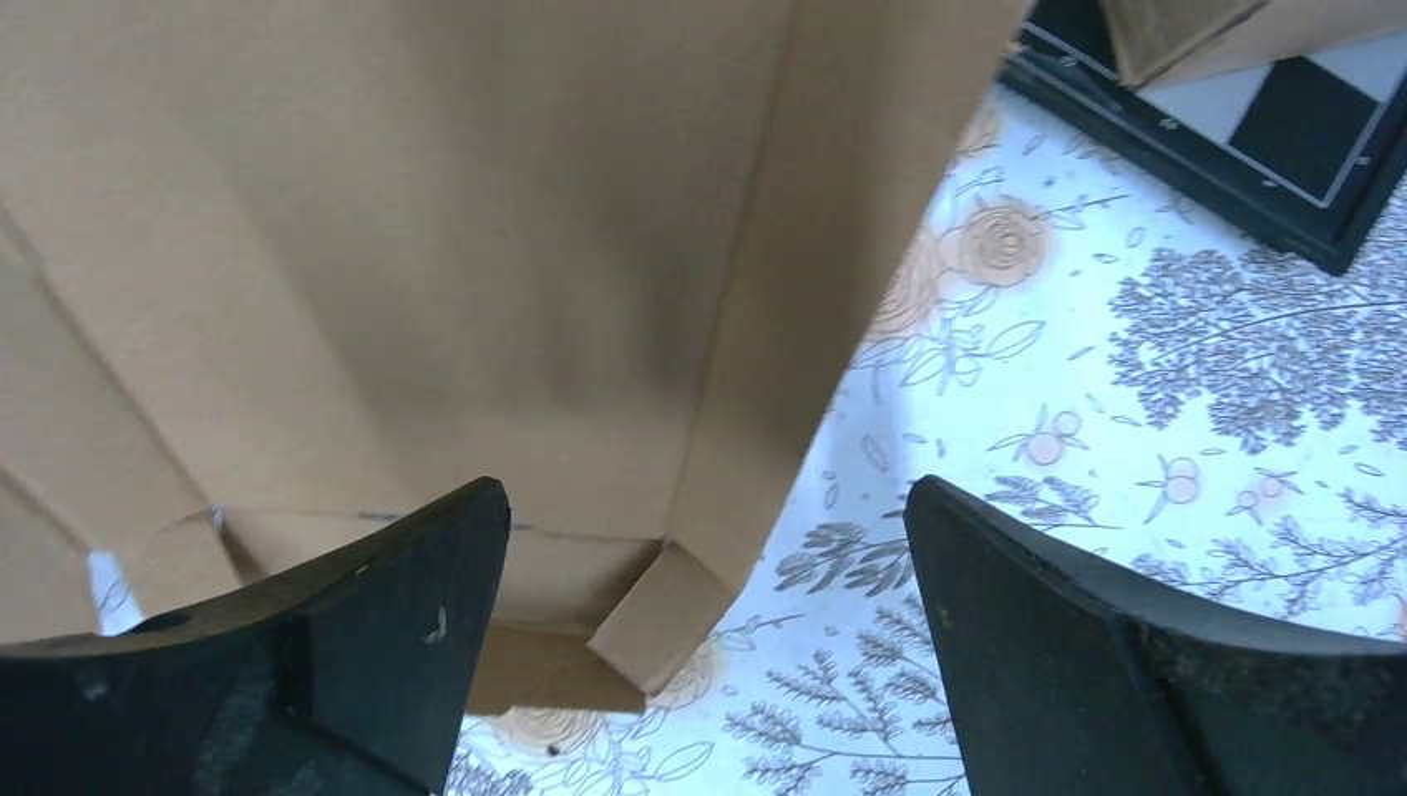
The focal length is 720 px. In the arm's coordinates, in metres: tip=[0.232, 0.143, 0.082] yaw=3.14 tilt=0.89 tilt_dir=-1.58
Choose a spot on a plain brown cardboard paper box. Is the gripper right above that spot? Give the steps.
Plain brown cardboard paper box: at (432, 244)
Where the gripper would land: (706, 479)
Error right in the picture ≈ -0.051 m
Error up in the picture ≈ 0.049 m
Picture right, in the arm's axes = (cos(yaw), sin(yaw)) = (cos(3.14), sin(3.14)) = (-1.000, 0.002)
Picture up, in the arm's axes = (-sin(yaw), cos(yaw)) = (-0.002, -1.000)
Move = error right × picture right + error up × picture up = -0.051 × (-1.000, 0.002) + 0.049 × (-0.002, -1.000) = (0.051, -0.049) m
Target = tip + move = (0.232, 0.143) + (0.051, -0.049) = (0.283, 0.094) m
Distance to move = √(0.051² + (-0.049)²) = 0.071 m
Lined up (within 0.02 m)? 0.071 ≥ 0.02, so no
